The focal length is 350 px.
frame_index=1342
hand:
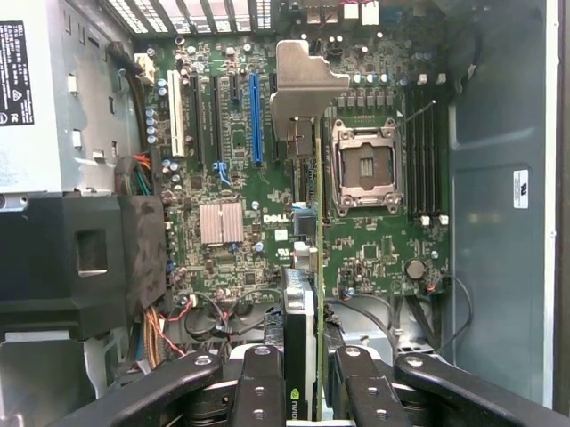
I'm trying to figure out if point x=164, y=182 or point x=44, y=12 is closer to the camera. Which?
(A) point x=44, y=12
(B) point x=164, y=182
(A) point x=44, y=12
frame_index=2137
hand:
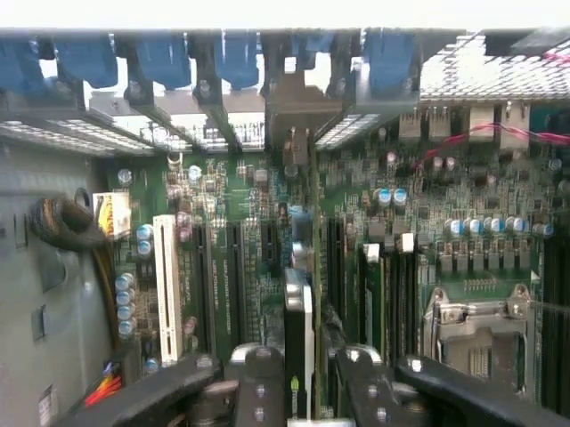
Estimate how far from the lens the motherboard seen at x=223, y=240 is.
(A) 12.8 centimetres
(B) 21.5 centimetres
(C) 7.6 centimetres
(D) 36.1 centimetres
(B) 21.5 centimetres
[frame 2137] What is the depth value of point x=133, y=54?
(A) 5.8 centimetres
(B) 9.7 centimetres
(B) 9.7 centimetres
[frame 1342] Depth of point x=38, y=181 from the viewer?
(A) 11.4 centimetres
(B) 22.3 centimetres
(B) 22.3 centimetres
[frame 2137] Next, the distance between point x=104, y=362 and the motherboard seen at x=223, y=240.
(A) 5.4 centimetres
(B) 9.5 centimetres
(B) 9.5 centimetres
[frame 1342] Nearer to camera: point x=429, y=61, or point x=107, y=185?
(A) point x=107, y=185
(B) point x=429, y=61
(A) point x=107, y=185
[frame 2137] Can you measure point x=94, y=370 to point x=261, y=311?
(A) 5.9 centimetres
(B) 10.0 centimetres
(B) 10.0 centimetres
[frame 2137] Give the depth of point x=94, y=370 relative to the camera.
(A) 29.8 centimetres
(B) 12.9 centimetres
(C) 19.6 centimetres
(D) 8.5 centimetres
(C) 19.6 centimetres
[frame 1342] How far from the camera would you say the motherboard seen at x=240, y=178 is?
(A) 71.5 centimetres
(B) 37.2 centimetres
(B) 37.2 centimetres
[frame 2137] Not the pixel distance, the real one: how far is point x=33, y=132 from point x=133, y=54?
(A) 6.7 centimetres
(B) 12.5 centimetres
(A) 6.7 centimetres
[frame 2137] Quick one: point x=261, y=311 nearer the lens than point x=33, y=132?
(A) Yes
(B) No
(B) No
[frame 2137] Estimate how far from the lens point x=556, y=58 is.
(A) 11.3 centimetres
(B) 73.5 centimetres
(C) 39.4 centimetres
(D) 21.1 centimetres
(A) 11.3 centimetres
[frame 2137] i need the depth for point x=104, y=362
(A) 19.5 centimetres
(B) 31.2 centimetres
(A) 19.5 centimetres
